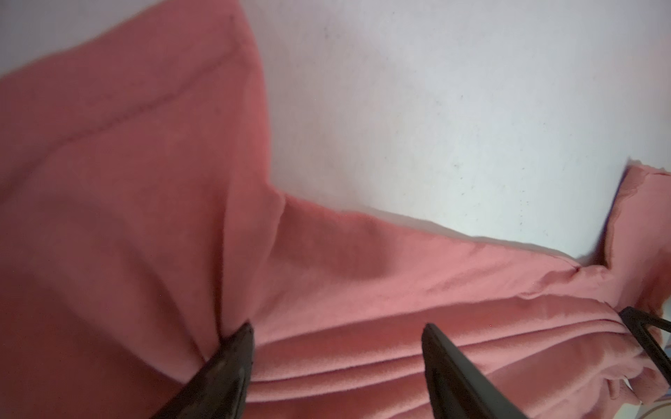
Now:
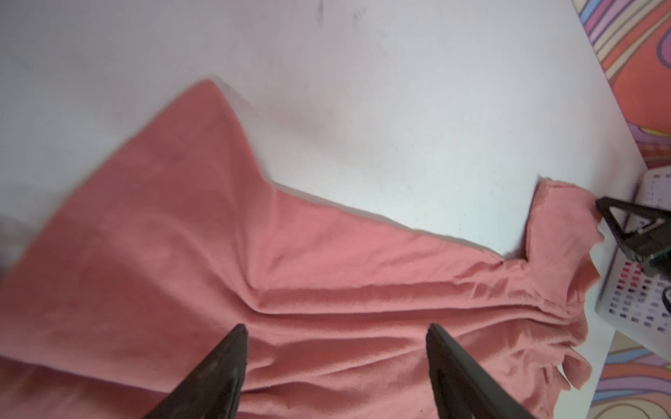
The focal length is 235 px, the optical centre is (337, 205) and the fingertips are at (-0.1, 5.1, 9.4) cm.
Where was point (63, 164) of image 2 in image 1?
out of view
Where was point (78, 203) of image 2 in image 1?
out of view
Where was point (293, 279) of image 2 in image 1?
[299, 326]
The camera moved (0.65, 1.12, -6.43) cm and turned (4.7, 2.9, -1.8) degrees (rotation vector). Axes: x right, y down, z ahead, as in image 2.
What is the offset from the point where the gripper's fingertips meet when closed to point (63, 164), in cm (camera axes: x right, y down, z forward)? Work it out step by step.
Match in image 1: out of view, so can't triangulate
Estimated depth ≈ 10.8 cm
Right of the camera = (x − centre x) × depth / focal length = (63 − 337) × 10.8 / 235 = -12.6 cm
Down from the camera = (y − centre y) × depth / focal length = (164 − 205) × 10.8 / 235 = -1.9 cm
From the fingertips = (right, down, depth) − fingertips = (-12.6, -1.9, 10.8) − (-0.1, 5.1, 9.4) = (-12.5, -7.0, 1.4) cm
Would the fingertips close on that exact spot? no
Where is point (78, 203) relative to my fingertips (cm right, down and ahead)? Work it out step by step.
Match in image 1: out of view, so can't triangulate
Estimated depth ≈ 11.2 cm
Right of the camera = (x − centre x) × depth / focal length = (78 − 337) × 11.2 / 235 = -12.3 cm
Down from the camera = (y − centre y) × depth / focal length = (203 − 205) × 11.2 / 235 = -0.1 cm
From the fingertips = (right, down, depth) − fingertips = (-12.3, -0.1, 11.2) − (-0.1, 5.1, 9.4) = (-12.2, -5.2, 1.8) cm
Would the fingertips close on that exact spot? no
